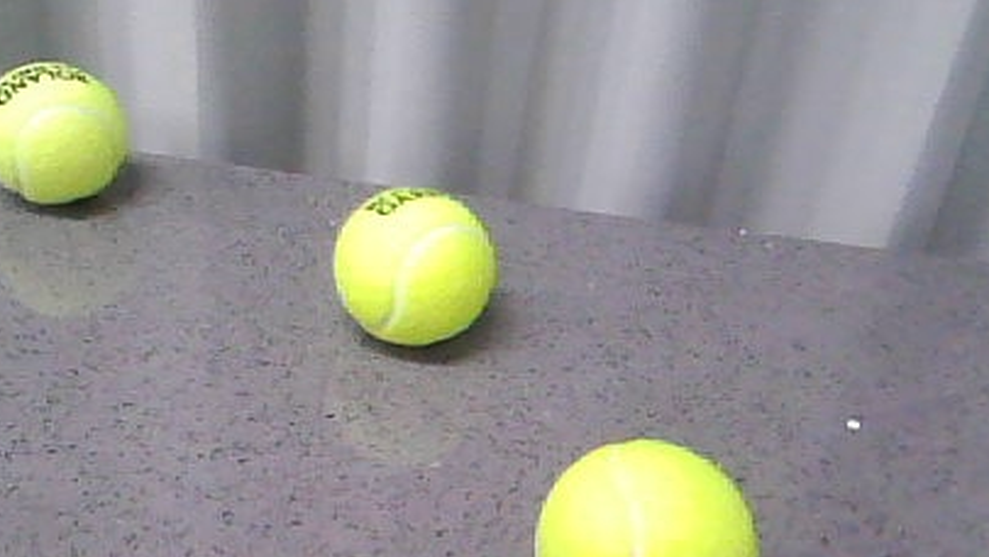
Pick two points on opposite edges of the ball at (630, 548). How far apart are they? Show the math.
True size ≈ 6.7 cm
Opposite edges: (536, 548), (758, 548)
Size in pixels = 758 - 536 = 222 px
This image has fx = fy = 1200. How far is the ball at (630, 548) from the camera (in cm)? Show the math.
Depth = focal length · true size / size in pixels = 1200 · 6.7 / 222 = 36.2 cm
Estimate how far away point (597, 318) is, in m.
0.551
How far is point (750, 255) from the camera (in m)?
0.614
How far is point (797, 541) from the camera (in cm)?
43.4
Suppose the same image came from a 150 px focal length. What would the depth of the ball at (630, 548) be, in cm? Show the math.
Depth = focal length · true size / size in pixels = 150 · 6.7 / 222 = 4.5 cm
